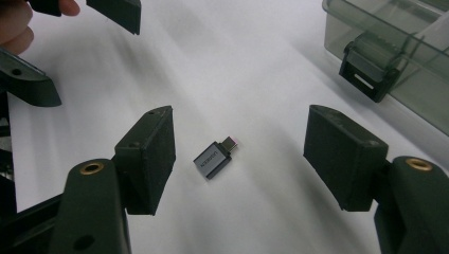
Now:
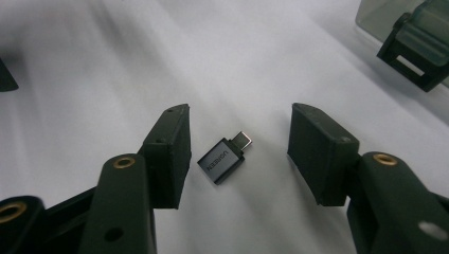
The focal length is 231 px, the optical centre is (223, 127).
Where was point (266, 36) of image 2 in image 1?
[253, 59]
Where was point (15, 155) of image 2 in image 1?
[50, 158]
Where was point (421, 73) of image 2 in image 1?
[372, 87]
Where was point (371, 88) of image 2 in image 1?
[335, 100]
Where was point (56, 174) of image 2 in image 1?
hidden
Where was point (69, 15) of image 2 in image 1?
[95, 44]
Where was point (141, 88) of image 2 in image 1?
[151, 103]
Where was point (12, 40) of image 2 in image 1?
[50, 66]
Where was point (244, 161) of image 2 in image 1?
[231, 160]
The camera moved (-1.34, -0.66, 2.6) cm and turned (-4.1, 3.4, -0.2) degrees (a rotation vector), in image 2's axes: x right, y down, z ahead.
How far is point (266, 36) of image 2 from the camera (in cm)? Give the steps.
Match in image 1: (253, 59)
Lens distortion: small
With the camera's turn undone = (253, 59) rotated by (4.1, -3.4, 0.2) degrees = (240, 41)
Disparity in x = 240 - 266 = -26 px
Pixels from centre = 240 - 223 = 17 px
Depth = (focal length · move right - pixels from centre · move ahead) / disparity = (231 · (-1.34) - 17 · 2.6) / (-26) = (-309.54 - 44.2) / (-26) = -353.74 / (-26) = 13.6 cm
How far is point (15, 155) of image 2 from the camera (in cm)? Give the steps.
Match in image 1: (50, 158)
Lens distortion: small
With the camera's turn undone = (50, 158) rotated by (4.1, -3.4, 0.2) degrees = (29, 142)
Disparity in x = 29 - 15 = 14 px
Pixels from centre = 29 - 223 = -194 px
Depth = (focal length · move right - pixels from centre · move ahead) / disparity = (231 · (-1.34) - (-194) · 2.6) / 14 = (-309.54 - (-504.4)) / 14 = 194.86 / 14 = 13.9 cm
